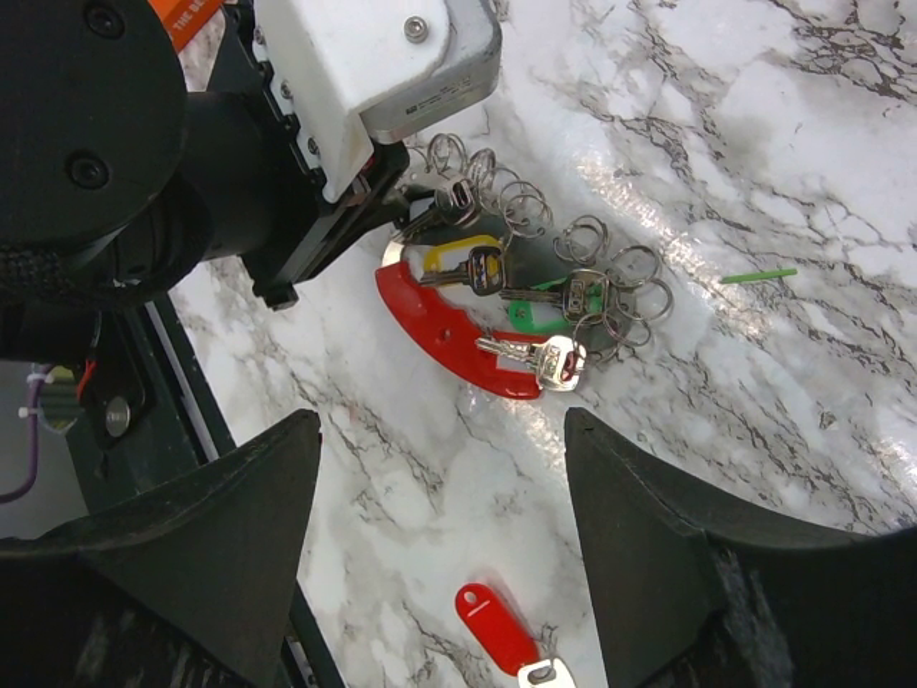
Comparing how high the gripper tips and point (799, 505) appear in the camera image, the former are higher.
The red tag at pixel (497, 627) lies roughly 158 millimetres from the fingertips.
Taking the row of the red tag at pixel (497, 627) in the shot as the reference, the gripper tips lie above it.
